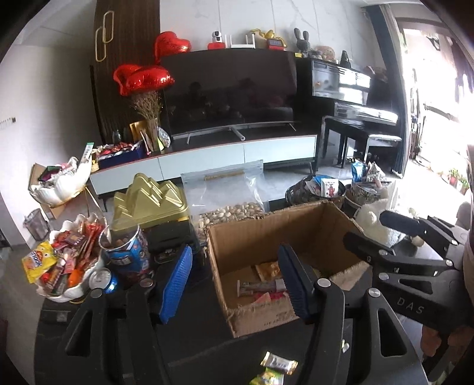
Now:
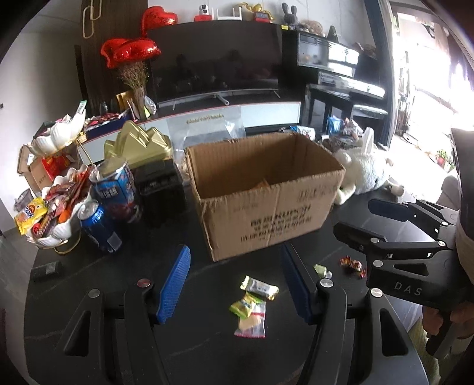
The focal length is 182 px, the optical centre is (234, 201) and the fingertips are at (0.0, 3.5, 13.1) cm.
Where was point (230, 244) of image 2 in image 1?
[253, 328]
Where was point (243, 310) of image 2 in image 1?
[263, 384]
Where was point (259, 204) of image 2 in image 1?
[287, 304]
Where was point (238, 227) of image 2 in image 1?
[263, 319]
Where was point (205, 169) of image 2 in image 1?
[226, 245]
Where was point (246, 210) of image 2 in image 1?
[273, 310]
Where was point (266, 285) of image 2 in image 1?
[285, 361]
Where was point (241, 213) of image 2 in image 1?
[268, 312]
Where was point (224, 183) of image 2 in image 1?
[246, 256]
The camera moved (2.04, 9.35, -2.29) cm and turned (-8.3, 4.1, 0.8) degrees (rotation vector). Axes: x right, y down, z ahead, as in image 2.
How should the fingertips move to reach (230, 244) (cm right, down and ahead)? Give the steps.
Match in image 1: (253, 328)
Lens distortion: too large to triangulate
Depth by eye ≈ 28.1 cm
Right of the camera = (x - centre x) × depth / focal length = (230 - 234) × 28.1 / 182 = -0.6 cm
Down from the camera = (y - centre y) × depth / focal length = (244 - 201) × 28.1 / 182 = 6.6 cm
Offset = (right, down, depth) - fingertips = (-0.6, 6.6, 28.1) - (0.0, 3.5, 13.1) = (-0.6, 3.1, 15.0) cm
Is that point where the fingertips would close? no
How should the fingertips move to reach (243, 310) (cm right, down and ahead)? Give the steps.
Match in image 1: (263, 384)
Lens distortion: too large to triangulate
Depth by eye ≈ 23.0 cm
Right of the camera ≈ 1.3 cm
Down from the camera ≈ 15.7 cm
Offset = (right, down, depth) - fingertips = (1.3, 15.7, 23.0) - (0.0, 3.5, 13.1) = (1.3, 12.2, 9.9) cm
Is that point where the fingertips would close? no
